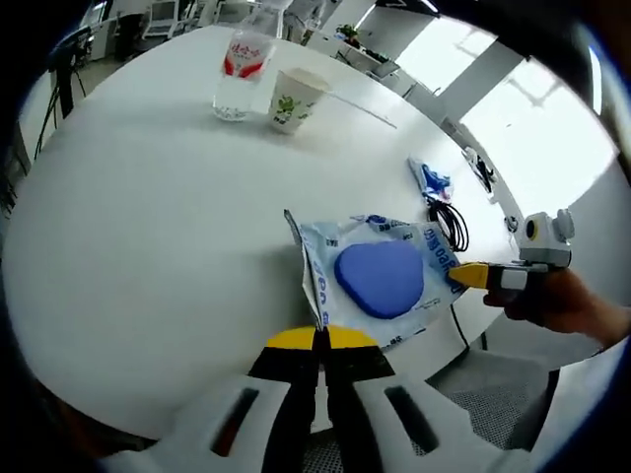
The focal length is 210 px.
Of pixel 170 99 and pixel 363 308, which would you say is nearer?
pixel 363 308

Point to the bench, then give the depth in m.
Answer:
(148,207), 0.131 m

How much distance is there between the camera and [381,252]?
18.7 centimetres

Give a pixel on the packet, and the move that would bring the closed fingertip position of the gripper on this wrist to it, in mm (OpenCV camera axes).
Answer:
(380, 278), offset (53, -13, 48)

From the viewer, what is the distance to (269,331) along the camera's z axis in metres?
0.14

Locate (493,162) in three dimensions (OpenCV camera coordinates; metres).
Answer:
(2.072, -0.878, 1.757)

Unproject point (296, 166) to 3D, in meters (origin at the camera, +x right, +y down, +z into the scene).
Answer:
(-0.030, -0.081, 0.236)

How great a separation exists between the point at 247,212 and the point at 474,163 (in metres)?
1.75

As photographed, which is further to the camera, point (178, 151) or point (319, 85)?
point (319, 85)

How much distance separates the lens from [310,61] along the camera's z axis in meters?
0.53

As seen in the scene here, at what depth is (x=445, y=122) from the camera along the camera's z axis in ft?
5.67

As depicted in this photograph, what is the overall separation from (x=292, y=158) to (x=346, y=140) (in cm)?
13.4

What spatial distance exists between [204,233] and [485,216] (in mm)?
936

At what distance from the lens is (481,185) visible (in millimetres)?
1007

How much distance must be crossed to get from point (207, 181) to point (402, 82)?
12.680 feet

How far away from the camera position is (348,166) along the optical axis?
0.29m

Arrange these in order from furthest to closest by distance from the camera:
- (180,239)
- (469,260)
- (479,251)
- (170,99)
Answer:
(479,251) > (469,260) > (170,99) > (180,239)

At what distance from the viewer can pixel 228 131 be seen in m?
0.21

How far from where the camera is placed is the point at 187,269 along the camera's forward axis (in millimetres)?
131
